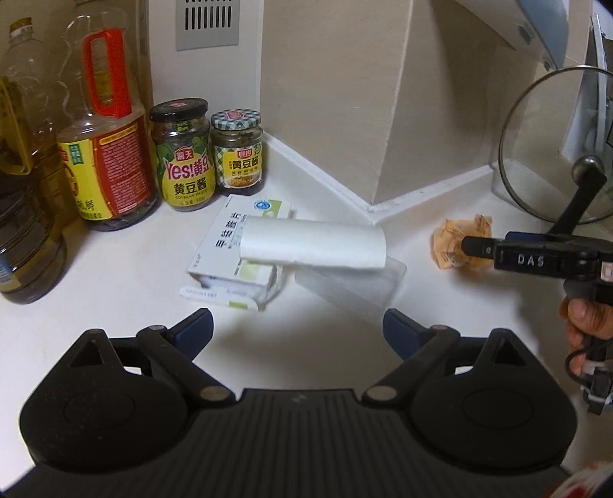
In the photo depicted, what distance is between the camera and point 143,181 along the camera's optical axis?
285 millimetres

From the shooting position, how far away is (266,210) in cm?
29.1

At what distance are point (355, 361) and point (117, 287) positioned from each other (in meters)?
0.222

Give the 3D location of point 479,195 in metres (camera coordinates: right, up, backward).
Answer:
(0.294, 0.076, -0.400)

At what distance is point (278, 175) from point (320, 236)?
0.547ft

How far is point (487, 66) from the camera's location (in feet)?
0.746

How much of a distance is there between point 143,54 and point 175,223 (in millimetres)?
209

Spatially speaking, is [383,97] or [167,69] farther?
[167,69]

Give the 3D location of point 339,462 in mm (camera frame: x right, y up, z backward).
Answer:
(7, -40, -40)

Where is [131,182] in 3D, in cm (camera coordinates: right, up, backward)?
(-18.2, 6.5, -26.8)

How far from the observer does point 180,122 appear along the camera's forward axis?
0.830 ft

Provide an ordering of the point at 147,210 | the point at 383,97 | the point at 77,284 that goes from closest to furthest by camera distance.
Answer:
the point at 383,97, the point at 77,284, the point at 147,210

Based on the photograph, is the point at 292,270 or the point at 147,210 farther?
the point at 147,210

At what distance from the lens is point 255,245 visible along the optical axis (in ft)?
0.694

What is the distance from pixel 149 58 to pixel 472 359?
38.1 centimetres

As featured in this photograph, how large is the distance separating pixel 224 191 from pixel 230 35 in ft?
0.671

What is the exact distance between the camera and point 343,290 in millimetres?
239

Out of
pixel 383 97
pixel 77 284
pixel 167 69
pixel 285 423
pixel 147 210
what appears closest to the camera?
pixel 285 423

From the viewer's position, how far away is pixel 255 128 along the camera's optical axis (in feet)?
1.023

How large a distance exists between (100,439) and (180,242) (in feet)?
0.869

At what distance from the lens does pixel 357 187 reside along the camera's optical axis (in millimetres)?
261

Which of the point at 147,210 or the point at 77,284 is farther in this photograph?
the point at 147,210

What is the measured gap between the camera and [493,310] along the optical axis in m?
0.243
